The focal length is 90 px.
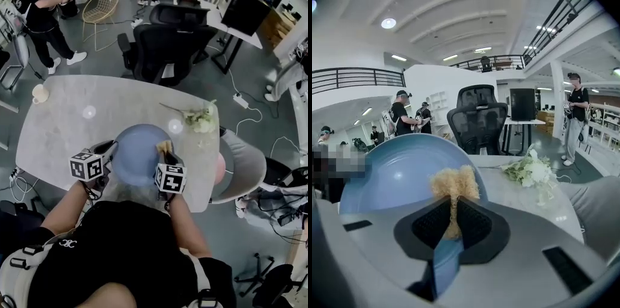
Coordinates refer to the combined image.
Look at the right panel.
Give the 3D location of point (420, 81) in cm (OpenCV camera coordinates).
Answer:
(-181.1, -305.2, 279.2)

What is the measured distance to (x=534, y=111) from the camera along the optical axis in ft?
3.595

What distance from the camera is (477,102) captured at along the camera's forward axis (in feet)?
1.934

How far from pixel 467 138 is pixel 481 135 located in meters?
0.124

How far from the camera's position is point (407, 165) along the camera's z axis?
0.500 ft

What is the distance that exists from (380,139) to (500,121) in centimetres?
257.7

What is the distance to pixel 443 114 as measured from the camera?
10.976 ft

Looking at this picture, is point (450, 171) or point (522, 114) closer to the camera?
point (450, 171)

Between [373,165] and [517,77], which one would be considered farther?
[517,77]

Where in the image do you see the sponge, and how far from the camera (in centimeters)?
[454, 183], 11.1 centimeters

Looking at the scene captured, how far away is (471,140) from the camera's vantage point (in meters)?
0.803

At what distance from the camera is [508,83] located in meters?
3.688

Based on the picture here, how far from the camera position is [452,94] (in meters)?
2.980

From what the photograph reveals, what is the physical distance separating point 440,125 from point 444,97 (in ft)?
3.715

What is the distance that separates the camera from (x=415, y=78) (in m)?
2.751

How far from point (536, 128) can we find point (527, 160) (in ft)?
13.762

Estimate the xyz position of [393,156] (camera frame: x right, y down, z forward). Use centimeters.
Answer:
(-14.5, 0.7, 14.6)

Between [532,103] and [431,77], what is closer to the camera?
[532,103]
